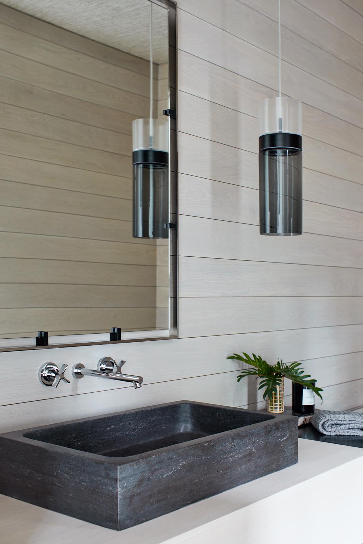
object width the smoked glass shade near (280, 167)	0.12 m
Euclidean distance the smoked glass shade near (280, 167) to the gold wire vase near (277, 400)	0.69 m
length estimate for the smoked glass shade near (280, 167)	0.39 m
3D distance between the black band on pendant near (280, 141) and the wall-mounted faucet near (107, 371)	0.82 m
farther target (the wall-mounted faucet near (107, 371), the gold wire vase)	the gold wire vase
